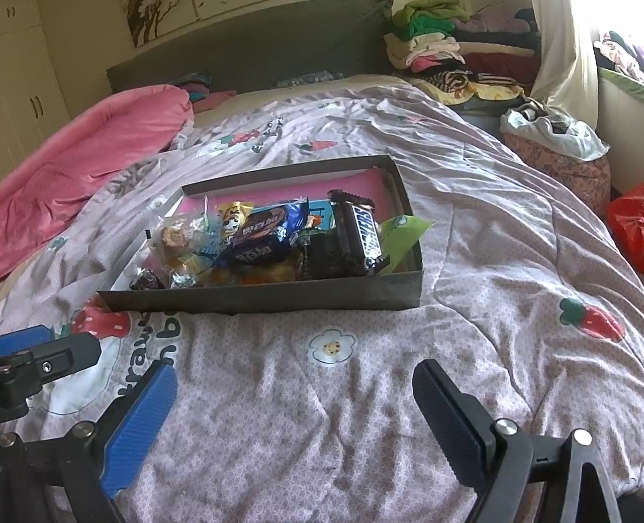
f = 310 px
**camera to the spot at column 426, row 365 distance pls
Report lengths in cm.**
10.0

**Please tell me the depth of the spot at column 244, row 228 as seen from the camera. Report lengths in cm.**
25.7

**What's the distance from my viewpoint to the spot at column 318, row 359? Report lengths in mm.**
203

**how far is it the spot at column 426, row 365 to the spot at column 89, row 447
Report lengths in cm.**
10.8

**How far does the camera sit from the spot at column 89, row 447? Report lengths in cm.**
5.1

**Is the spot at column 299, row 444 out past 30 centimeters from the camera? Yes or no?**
no

